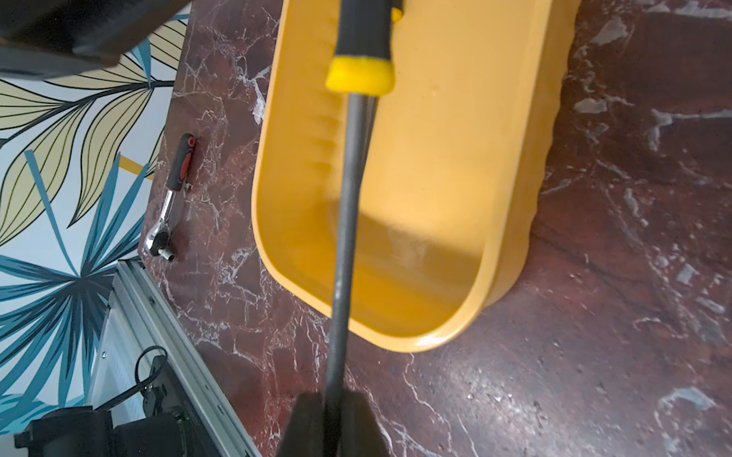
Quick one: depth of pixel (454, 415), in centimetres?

23.6 cm

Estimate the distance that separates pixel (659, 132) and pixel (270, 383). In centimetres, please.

30.8 cm

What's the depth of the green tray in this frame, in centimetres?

There isn't a green tray in this view.

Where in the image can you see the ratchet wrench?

(176, 191)

